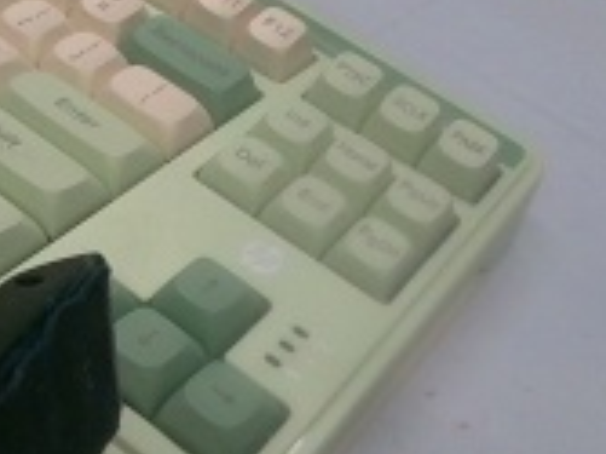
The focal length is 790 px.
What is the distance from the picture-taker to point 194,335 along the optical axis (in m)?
0.163

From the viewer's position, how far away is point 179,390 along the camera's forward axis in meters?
0.152

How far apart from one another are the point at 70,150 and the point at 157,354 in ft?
0.207

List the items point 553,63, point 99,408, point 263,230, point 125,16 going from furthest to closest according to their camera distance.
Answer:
point 553,63
point 125,16
point 263,230
point 99,408

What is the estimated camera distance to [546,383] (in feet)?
0.697

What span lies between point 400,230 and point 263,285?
39mm

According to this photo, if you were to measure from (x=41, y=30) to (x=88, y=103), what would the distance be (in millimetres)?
30

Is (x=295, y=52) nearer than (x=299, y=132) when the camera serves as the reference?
No

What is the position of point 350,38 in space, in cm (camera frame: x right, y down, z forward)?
(1.5, -5.9, 25.1)

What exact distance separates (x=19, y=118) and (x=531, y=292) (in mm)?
151

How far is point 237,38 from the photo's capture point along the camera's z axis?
9.14 inches

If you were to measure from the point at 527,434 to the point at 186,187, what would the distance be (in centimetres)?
10.7

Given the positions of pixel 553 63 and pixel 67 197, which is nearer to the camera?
pixel 67 197

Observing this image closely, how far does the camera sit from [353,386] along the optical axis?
6.52 inches

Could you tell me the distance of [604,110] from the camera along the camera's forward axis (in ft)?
1.079

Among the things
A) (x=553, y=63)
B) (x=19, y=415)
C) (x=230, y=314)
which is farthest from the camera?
(x=553, y=63)

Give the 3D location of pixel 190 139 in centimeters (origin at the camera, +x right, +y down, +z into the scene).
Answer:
(-2.8, -2.2, 20.4)

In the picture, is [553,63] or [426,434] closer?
[426,434]

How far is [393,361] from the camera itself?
0.570 ft

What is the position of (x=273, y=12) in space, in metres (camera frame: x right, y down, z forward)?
(-0.008, -0.062, 0.234)

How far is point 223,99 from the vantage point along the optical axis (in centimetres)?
21.1

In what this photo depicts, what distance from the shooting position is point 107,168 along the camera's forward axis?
187 mm

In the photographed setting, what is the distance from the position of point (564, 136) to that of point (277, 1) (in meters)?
0.126
